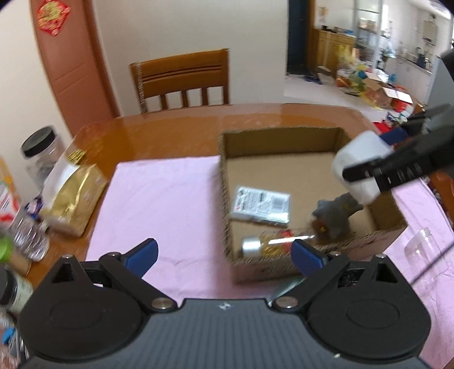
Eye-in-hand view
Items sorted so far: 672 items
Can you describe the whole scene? A wooden table is partly covered with a pale pink cloth, and an open box on it holds several items. Black gripper fingers reach in from the bottom, and another dark gripper at the right holds something white over the box. Jars and a gold bag sit along the left, with a chair and a cluttered room behind.
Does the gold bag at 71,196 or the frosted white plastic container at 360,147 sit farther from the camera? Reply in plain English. That would be the gold bag.
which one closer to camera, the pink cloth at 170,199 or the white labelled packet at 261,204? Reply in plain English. The white labelled packet is the nearer one.
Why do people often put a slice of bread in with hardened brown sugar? Moisture from the bread softens the sugar again.
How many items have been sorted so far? 672 items
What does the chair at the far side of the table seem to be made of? Wood
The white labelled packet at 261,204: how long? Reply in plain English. Roughly 8.6 centimetres.
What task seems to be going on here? Moving items into or out of a box
